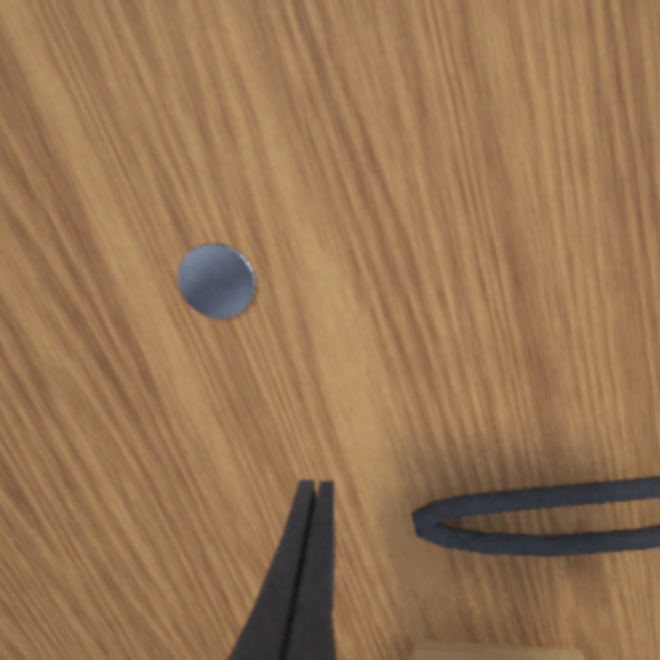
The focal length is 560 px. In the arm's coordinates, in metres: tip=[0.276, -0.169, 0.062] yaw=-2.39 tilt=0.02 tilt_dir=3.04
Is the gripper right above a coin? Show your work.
Coin: pixel (216, 281)
Where the gripper would land: (338, 375)
Error right in the image ~ -0.031 m
Error up in the image ~ 0.028 m
Image right, in the arm's axes = (cos(yaw), sin(yaw)) = (cos(-2.39), sin(-2.39)) = (-0.731, -0.683)
Image up, in the arm's axes = (-sin(yaw), cos(yaw)) = (0.683, -0.731)
Move = error right * image right + error up * image up = -0.031 * (-0.731, -0.683) + 0.028 * (0.683, -0.731) = (0.042, 0.001) m
Target = tip + move = (0.276, -0.169) + (0.042, 0.001) = (0.318, -0.168) m
Length of the move = sqrt(0.042**2 + 0.001**2) = 0.042 m
Lined up (within 0.02 m)? 0.042 >= 0.02, so no
